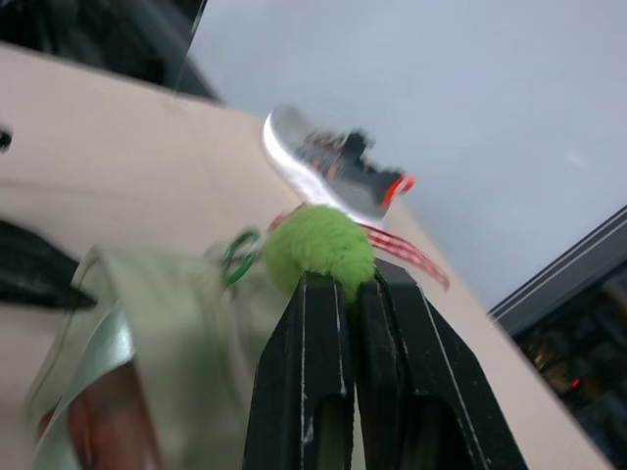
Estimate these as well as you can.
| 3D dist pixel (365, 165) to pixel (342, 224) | 16 inches |
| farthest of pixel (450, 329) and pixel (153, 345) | pixel (153, 345) |
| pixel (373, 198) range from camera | 18 inches |
